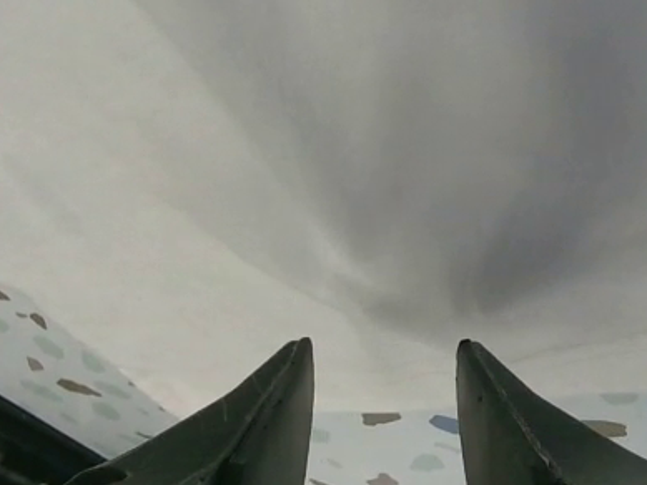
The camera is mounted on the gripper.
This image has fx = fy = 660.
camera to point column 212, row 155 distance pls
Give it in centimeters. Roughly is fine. 15 cm
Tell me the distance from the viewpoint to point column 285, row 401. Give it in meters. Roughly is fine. 0.11 m
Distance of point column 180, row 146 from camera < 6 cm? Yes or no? no
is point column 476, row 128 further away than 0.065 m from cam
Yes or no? yes
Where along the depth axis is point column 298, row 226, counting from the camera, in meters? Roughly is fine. 0.16 m
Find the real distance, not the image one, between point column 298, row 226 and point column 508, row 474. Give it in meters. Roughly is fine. 0.09 m
